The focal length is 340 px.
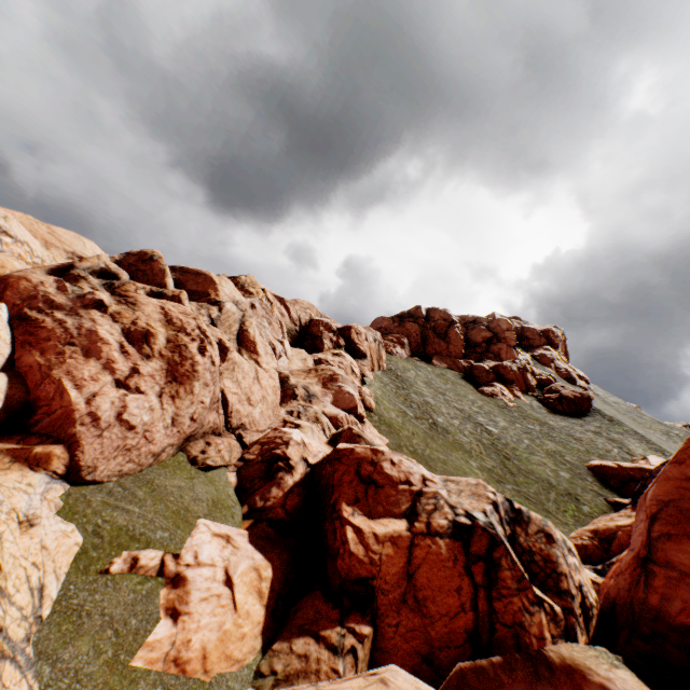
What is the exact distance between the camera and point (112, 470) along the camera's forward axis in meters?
10.2

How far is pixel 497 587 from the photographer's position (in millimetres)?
10734

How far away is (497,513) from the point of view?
12.9m

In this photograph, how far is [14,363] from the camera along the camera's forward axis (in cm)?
1089

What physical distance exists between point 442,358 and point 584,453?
25.8m

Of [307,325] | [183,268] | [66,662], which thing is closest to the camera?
[66,662]

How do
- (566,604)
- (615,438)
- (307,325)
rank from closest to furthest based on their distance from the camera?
(566,604), (307,325), (615,438)

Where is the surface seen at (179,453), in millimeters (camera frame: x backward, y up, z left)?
(-12477, -3918, 5985)

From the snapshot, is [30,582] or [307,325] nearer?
[30,582]

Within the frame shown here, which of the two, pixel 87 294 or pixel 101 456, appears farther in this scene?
pixel 87 294

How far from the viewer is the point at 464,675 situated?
334 inches

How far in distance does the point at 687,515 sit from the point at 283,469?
1467cm

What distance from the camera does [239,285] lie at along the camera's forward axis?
33438 millimetres

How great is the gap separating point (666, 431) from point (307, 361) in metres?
68.8

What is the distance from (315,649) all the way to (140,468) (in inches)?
284

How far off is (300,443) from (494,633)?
9.18 metres

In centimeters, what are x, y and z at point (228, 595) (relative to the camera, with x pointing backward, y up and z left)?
(-900, -654, 305)

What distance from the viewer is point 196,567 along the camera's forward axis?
363 inches

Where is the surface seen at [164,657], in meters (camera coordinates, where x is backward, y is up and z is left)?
(-7.51, -6.79, 3.93)

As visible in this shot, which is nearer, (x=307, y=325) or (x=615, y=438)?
(x=307, y=325)

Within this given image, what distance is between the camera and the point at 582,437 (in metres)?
45.0

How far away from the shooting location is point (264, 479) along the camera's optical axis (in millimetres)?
13438

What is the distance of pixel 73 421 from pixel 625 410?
89762 millimetres
